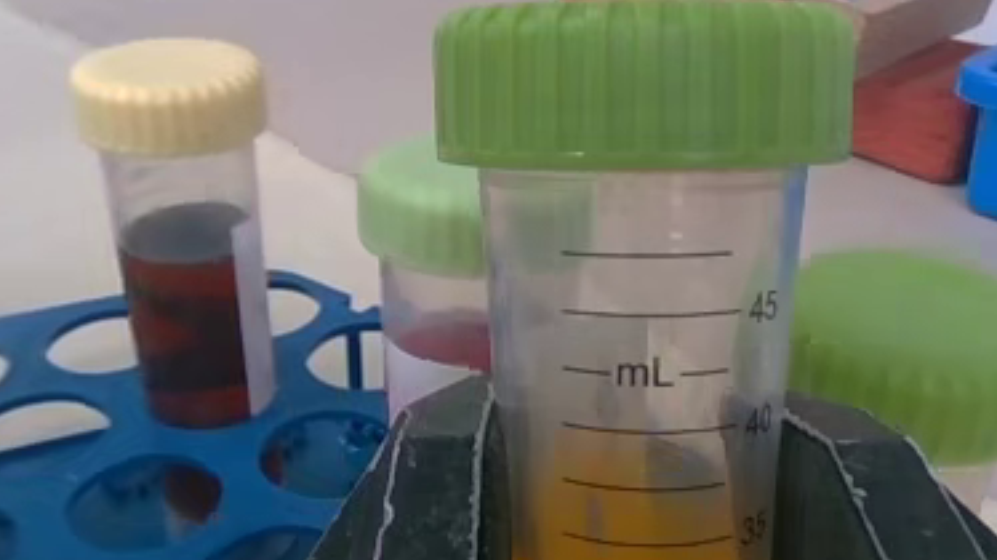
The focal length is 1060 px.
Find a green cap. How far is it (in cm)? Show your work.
Pixel: (651, 81)
Endpoints: (438, 84), (851, 84)
Span in pixels = 851 - 438 = 413 px
Physical span ~ 3.1 cm
Distance from the camera = focal length * physical span / span in pixels = 1060 * 3.1 / 413 = 8.0 cm
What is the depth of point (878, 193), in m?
0.441
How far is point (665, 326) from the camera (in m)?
0.079
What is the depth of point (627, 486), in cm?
8.2
